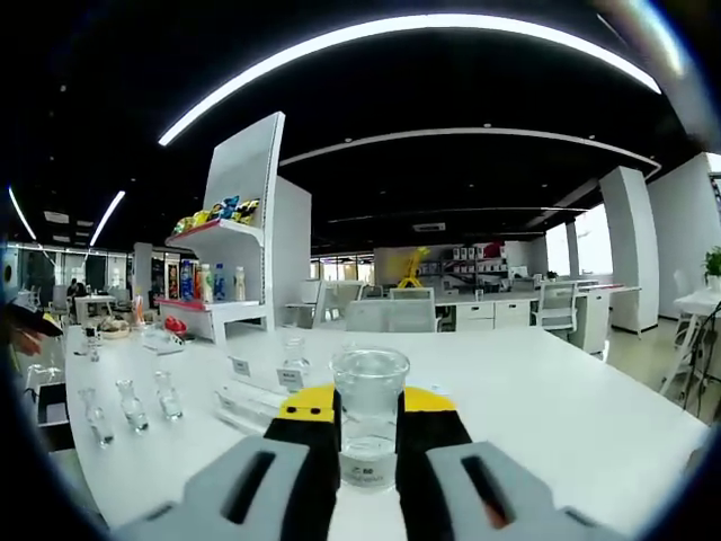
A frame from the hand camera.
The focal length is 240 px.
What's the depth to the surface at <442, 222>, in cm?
546 cm
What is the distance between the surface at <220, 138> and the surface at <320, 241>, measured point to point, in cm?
367 cm
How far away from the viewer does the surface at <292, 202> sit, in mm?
3446 mm
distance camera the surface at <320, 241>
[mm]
5699 mm
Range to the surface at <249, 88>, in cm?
163 cm
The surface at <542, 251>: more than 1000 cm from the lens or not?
no
